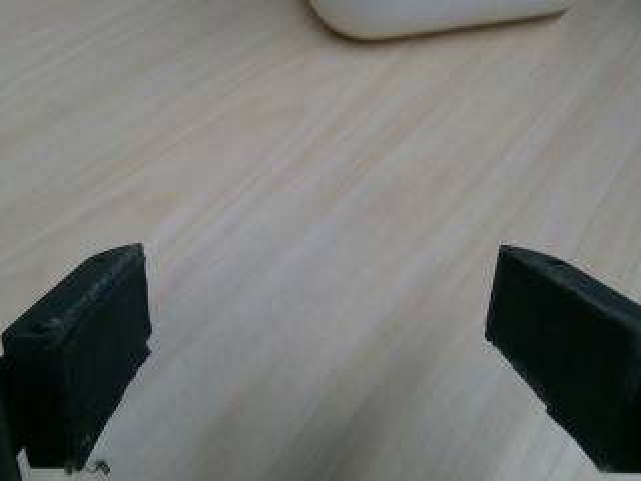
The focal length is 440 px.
Out of point column 23, row 357 and point column 561, row 67, the one further from the camera is point column 561, row 67.
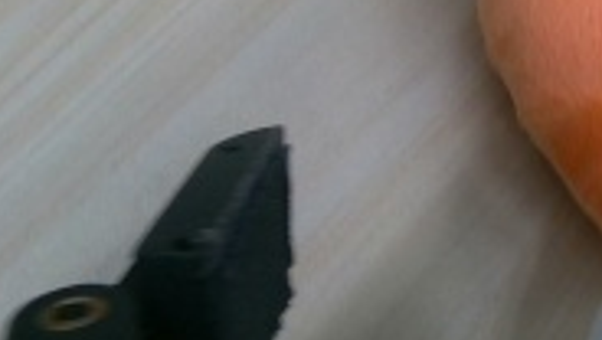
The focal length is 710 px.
Out of point column 322, row 60 and point column 129, row 318, the one further from the camera is point column 322, row 60.
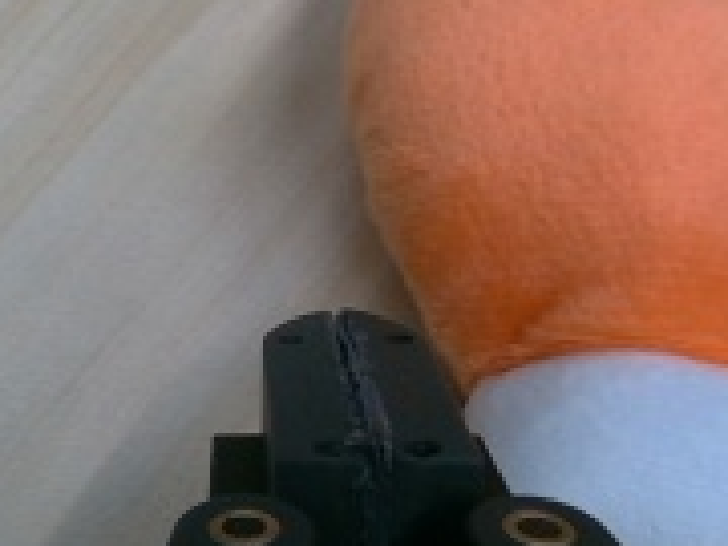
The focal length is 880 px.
Out of point column 422, row 459 and point column 50, row 224, the one further from the camera is point column 50, row 224.
